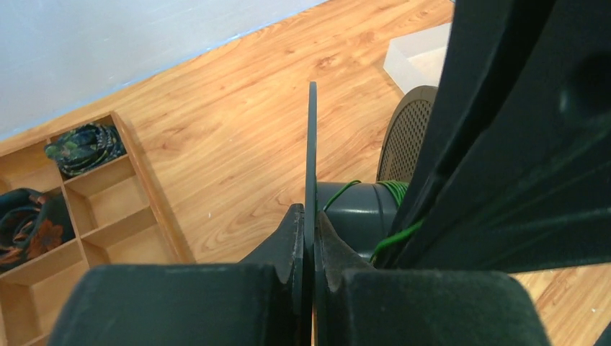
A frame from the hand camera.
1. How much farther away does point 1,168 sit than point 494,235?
33.7 cm.
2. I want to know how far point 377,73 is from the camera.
56.9 cm.
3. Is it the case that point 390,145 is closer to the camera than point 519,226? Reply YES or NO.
NO.
